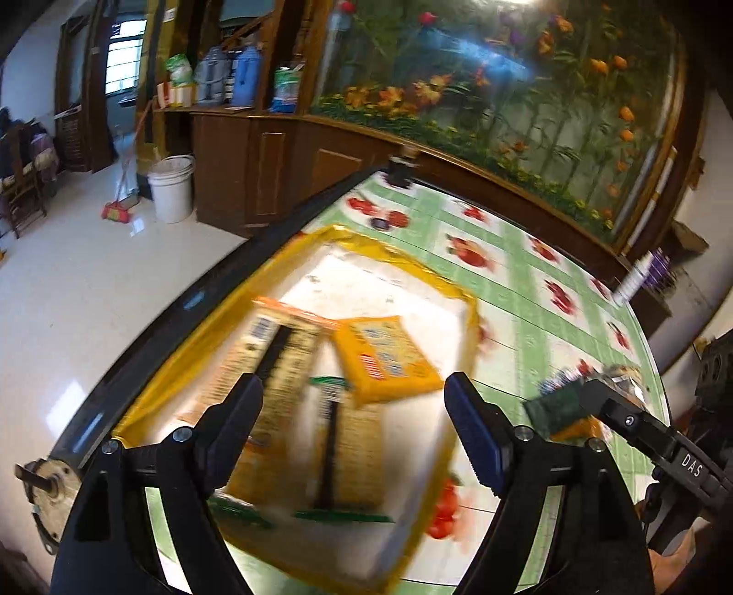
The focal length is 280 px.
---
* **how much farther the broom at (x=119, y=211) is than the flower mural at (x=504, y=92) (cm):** 54.9
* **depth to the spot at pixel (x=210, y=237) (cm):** 150.4
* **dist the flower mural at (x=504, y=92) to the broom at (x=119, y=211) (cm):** 239.1
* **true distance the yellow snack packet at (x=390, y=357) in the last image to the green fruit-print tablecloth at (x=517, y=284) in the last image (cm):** 31.6
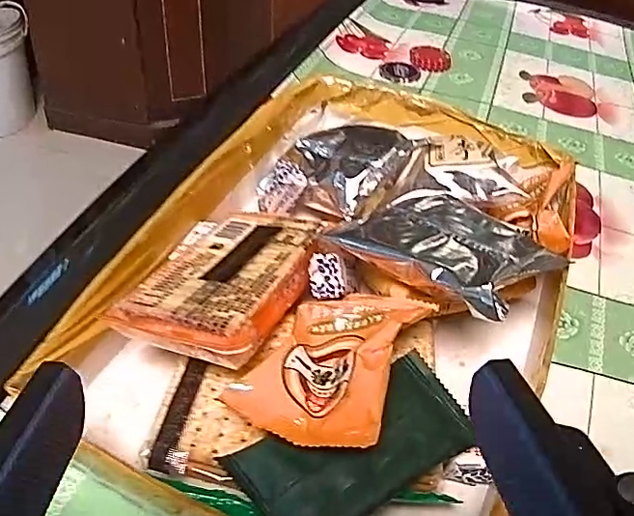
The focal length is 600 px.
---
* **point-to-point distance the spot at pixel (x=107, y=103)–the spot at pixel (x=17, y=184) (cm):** 36.0
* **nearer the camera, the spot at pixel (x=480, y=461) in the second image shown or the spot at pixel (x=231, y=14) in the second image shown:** spot at pixel (x=480, y=461) in the second image shown
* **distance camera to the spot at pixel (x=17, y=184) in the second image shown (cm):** 158.0
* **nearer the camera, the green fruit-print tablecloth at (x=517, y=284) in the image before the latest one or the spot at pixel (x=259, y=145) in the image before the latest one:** green fruit-print tablecloth at (x=517, y=284) in the image before the latest one
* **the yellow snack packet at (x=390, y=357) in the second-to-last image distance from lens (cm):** 21.1
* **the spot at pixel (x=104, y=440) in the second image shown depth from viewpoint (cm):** 23.4
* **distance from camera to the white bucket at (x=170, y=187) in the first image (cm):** 136.7
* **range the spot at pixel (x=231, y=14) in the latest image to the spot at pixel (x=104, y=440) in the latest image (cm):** 146.3
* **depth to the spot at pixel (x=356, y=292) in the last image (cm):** 28.5
